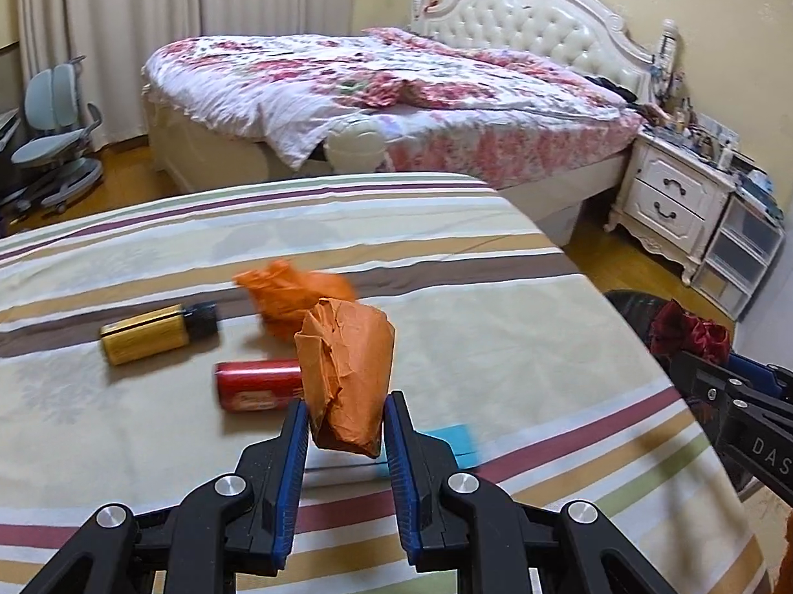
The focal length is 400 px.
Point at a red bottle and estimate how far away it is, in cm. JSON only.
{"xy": [248, 386], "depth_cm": 17.3}
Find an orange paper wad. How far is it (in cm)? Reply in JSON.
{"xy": [345, 342], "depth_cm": 12.6}
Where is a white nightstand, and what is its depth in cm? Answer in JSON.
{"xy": [671, 199], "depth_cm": 127.9}
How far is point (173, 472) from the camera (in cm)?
15.9
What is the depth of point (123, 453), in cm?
16.3
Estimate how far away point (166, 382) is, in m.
0.197
